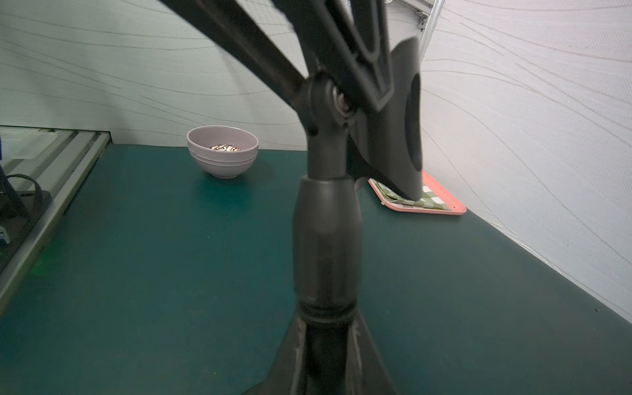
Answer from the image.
Operator: Depth estimate for the tray near (457,208), please. Answer in m. A rough figure will do.
Robot: about 0.52 m
Operator: If I'm looking through this camera, how far away is pixel (544,354) (m)? A rough figure will do.
Robot: about 0.27 m
Operator: How much extra depth does pixel (139,26) have over pixel (219,250) (m)? A rough figure will do.
Robot: about 0.10 m
Operator: how far is pixel (139,26) from the tray near (457,208) in real life
Answer in m. A rough figure will do.
Robot: about 0.72 m
Operator: How far away does pixel (136,333) sit from the point where this was shot (m)? A rough figure will do.
Robot: about 0.19 m
Operator: nearer the camera? pixel (314,115) or pixel (383,348)
Robot: pixel (314,115)
Operator: Depth estimate for pixel (231,49), please. Answer in m. A rough figure will do.
Robot: about 0.06 m
Operator: Compute the norm of the vector from pixel (314,115) to pixel (231,49). Answer in m. A rough figure will do.
Robot: about 0.03 m
